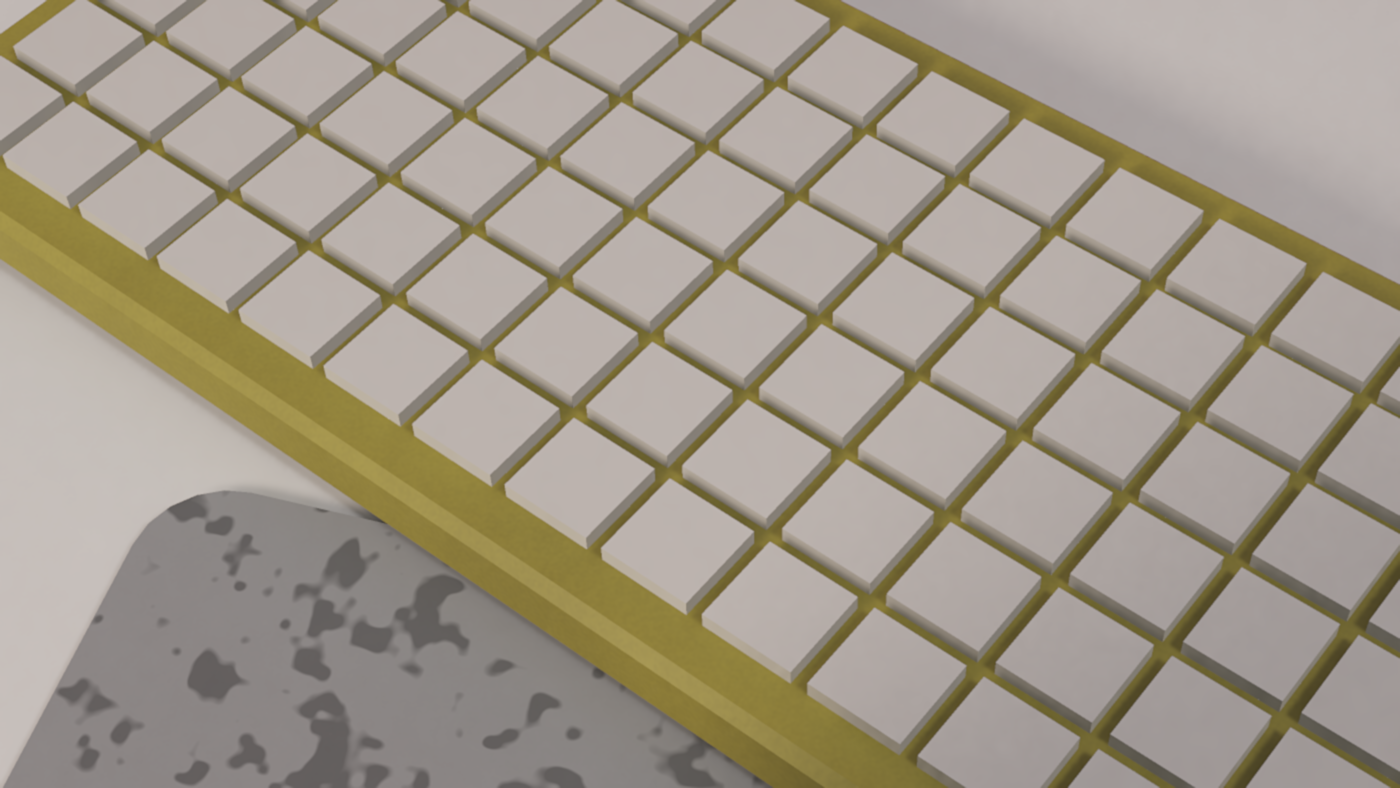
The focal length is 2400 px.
How far is it from the spot at pixel (1003, 110) over to the spot at pixel (950, 581) in centimeters? Tell me briefly.
Answer: Close to 9.7 cm.
Which has the larger distance to the camera, the spot at pixel (961, 48) or the spot at pixel (1376, 370)? Tell me briefly.
Answer: The spot at pixel (961, 48) is farther.
How far are the spot at pixel (1225, 612) and the spot at pixel (514, 237) from each other in centimeters? Tell me briefly.
Answer: Straight line: 12.9 cm.
What is the depth value of the spot at pixel (1003, 110) in centimeters? Tell me briefly.
Answer: Estimated at 40.6 cm.
